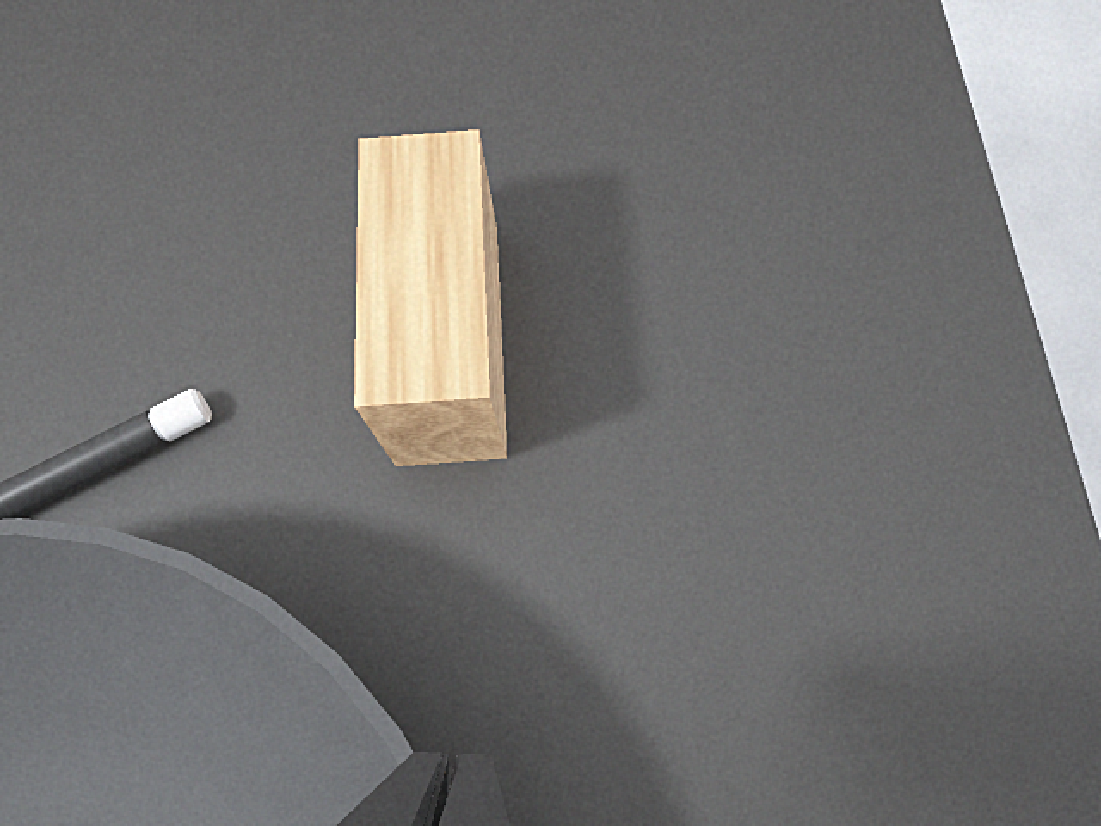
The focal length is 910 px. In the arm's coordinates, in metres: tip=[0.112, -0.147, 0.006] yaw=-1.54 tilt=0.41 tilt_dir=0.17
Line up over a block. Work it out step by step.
Block: pixel (429, 300)
Spot straight below the gripper: (505, 769)
Error right in the image: about -0.015 m
Error up in the image: about 0.088 m
Image right, in the arm's axes = (cos(yaw), sin(yaw)) = (cos(-1.54), sin(-1.54)) = (0.031, -1.000)
Image up, in the arm's axes = (-sin(yaw), cos(yaw)) = (1.000, 0.031)
Move = error right * image right + error up * image up = -0.015 * (0.031, -1.000) + 0.088 * (1.000, 0.031) = (0.088, 0.018) m
New position = tip + move = (0.112, -0.147) + (0.088, 0.018) = (0.200, -0.129) m
Distance to move = sqrt(0.088^2 + 0.018^2) = 0.090 m
Lined up before the move (within 0.02 m)? 0.090 >= 0.02, so no
